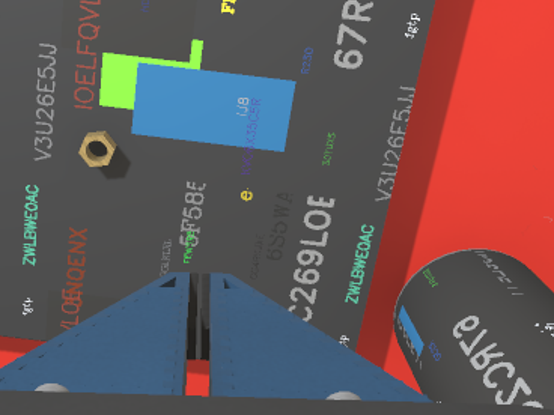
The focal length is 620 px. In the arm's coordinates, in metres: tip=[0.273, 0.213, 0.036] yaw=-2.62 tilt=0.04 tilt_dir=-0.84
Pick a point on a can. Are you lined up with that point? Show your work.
Can: pixel (500, 339)
Going straight down, the gripper lands at: (203, 169)
Offset right in the picture: about 0.082 m
Offset up in the picture: about -0.036 m
Picture right, in the arm's axes = (cos(yaw), sin(yaw)) = (cos(-2.62), sin(-2.62)) = (-0.867, -0.498)
Picture up, in the arm's axes = (-sin(yaw), cos(yaw)) = (0.498, -0.867)
Move = offset right * picture right + offset up * picture up = 0.082 * (-0.867, -0.498) + (-0.036) * (0.498, -0.867) = (-0.089, -0.010) m
New position = tip + move = (0.273, 0.213) + (-0.089, -0.010) = (0.184, 0.203) m
Distance to move = sqrt((-0.089)^2 + (-0.010)^2) = 0.090 m
Lined up (within 0.02 m)? 0.090 >= 0.02, so no
